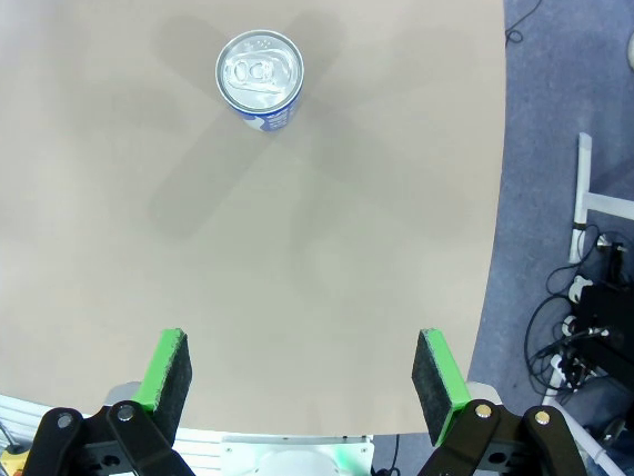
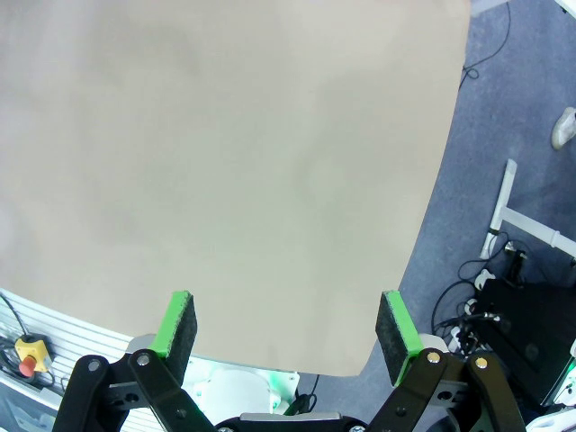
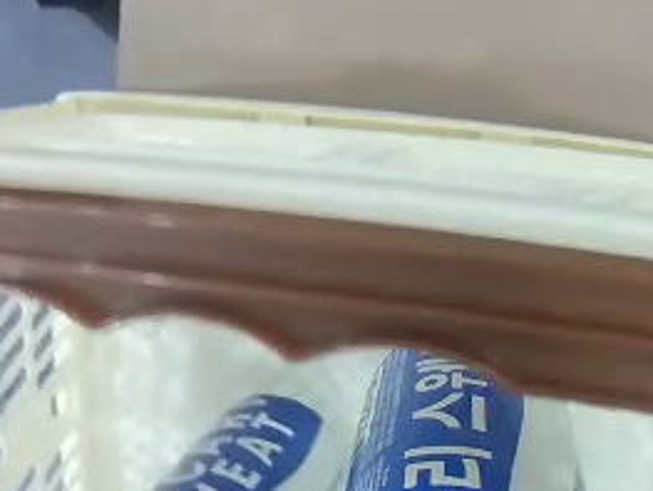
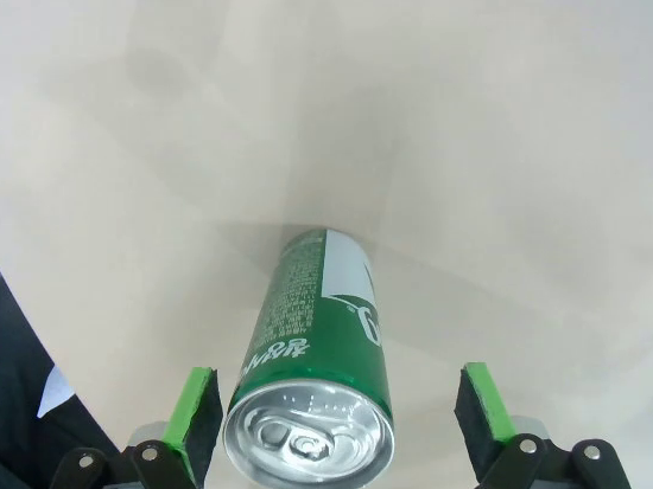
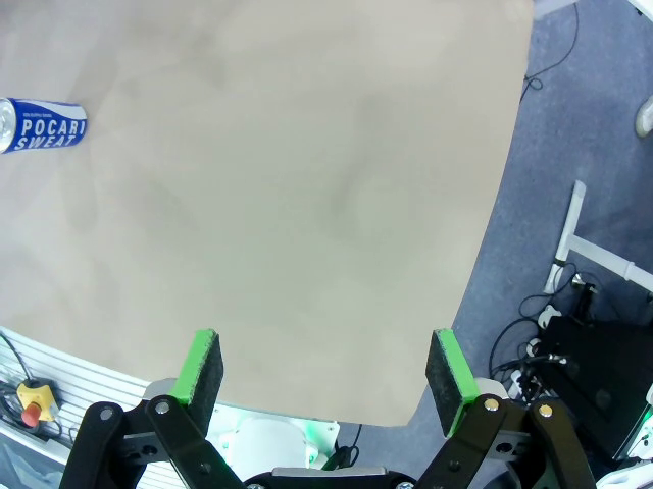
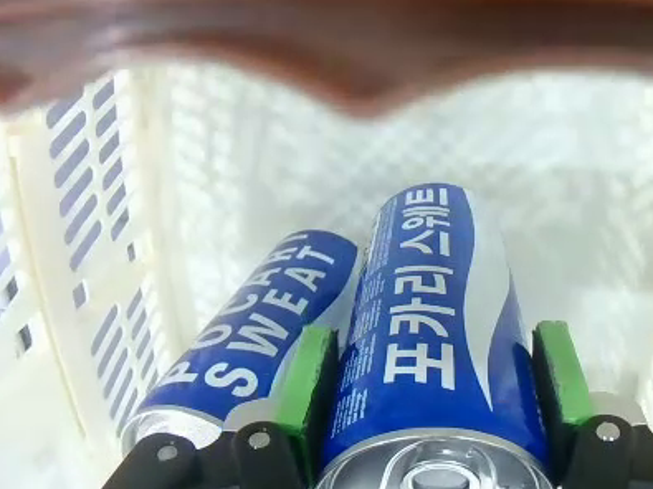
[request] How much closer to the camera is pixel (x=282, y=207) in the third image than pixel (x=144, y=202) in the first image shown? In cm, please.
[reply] 25.6 cm
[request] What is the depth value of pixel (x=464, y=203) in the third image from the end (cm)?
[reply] ~22.1 cm
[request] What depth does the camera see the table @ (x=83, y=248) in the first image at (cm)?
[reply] ~36.5 cm
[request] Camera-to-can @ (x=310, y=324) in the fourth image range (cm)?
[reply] ~13.5 cm
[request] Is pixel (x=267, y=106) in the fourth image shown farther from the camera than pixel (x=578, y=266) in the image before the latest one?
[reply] No
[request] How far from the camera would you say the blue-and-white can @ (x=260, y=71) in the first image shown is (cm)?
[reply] ~22.8 cm
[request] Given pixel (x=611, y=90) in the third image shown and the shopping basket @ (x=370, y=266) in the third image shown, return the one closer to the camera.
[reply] The shopping basket @ (x=370, y=266) in the third image shown
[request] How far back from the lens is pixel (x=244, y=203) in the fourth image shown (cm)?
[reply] ~22.4 cm
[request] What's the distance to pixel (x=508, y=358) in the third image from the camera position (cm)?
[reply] ~10.0 cm
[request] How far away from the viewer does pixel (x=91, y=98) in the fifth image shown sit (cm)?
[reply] ~34.2 cm
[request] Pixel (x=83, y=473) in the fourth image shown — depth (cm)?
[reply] ~7.9 cm
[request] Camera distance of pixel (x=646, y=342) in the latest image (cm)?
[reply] ~24.2 cm
